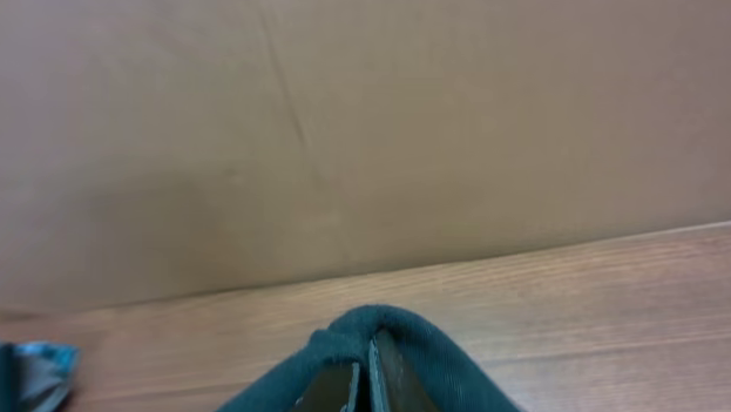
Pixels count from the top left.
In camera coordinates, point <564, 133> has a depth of 19 inches.
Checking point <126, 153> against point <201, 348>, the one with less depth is point <126, 153>.
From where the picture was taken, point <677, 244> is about 23 inches away.
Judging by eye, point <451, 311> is 22 inches from the camera.
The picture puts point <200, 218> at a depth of 21 inches.
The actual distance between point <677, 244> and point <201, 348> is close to 30 inches.
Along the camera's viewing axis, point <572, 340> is 20 inches out.
